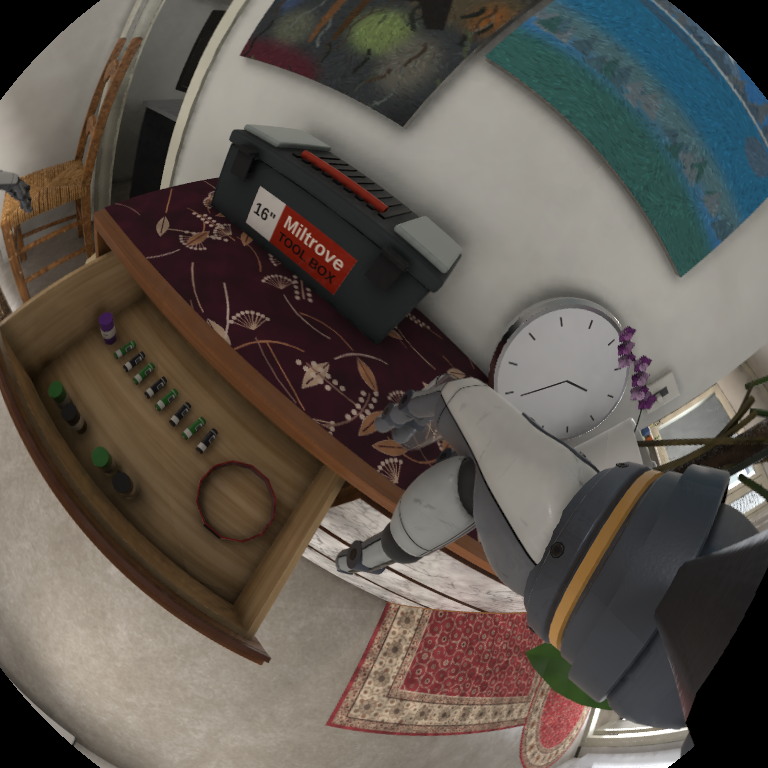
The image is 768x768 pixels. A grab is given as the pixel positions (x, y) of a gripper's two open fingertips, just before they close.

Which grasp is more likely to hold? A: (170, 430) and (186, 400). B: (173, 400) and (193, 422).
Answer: A

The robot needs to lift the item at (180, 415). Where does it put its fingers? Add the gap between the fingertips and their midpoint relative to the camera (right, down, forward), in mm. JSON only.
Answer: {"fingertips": [[165, 423], [195, 408]], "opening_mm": 62, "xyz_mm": [-345, 54, 402]}

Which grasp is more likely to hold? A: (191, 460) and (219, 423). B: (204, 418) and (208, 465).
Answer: A

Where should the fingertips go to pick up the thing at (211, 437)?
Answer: [[194, 455], [219, 429]]

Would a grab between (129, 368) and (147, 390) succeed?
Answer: No

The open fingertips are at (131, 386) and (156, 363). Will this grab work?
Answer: Yes

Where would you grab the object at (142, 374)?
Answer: [[133, 387], [155, 363]]

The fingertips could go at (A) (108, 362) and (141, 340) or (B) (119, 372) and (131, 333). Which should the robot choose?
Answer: A

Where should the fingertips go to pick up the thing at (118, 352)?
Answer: [[110, 361], [140, 342]]

